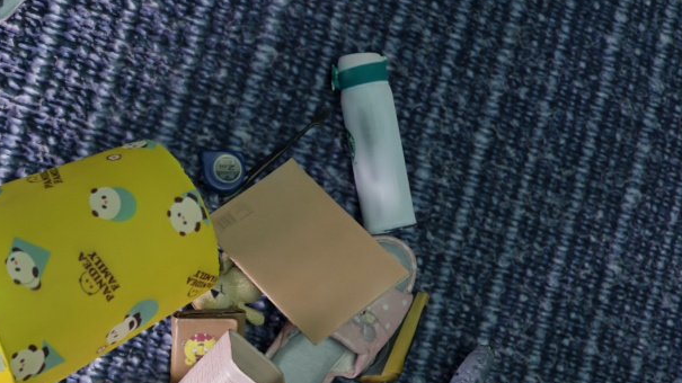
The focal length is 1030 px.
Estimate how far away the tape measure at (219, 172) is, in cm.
123.7
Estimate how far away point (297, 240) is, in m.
1.207
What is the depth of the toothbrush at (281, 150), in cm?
126.8
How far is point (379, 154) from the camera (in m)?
1.248
